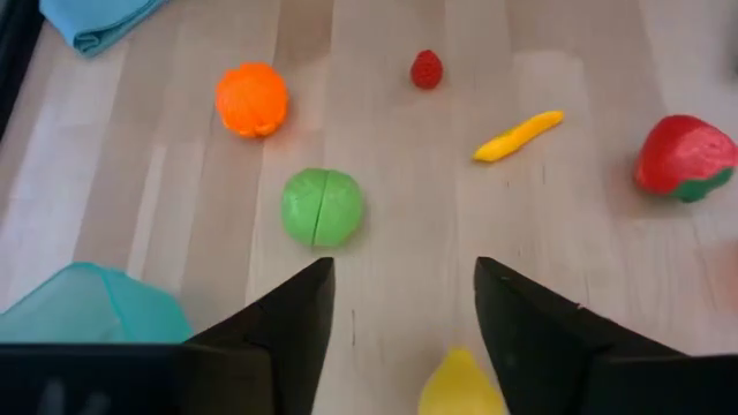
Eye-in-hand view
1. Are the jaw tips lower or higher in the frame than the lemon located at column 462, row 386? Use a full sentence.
In the frame, the jaw tips appear higher than the lemon located at column 462, row 386.
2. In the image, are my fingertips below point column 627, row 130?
Yes.
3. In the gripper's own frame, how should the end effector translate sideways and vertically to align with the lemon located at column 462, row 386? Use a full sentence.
The gripper should go 3.3 centimetres to the right and 8.5 centimetres down.
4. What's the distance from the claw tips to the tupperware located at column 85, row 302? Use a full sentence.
The distance separating the tupperware located at column 85, row 302 from the fingertips is 17.9 centimetres.
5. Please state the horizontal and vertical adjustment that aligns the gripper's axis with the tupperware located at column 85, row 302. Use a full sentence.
Move the gripper 15.8 centimetres to the left and 5.4 centimetres down.
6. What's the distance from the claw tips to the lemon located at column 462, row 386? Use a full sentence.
The distance separating the lemon located at column 462, row 386 from the fingertips is 10.1 centimetres.
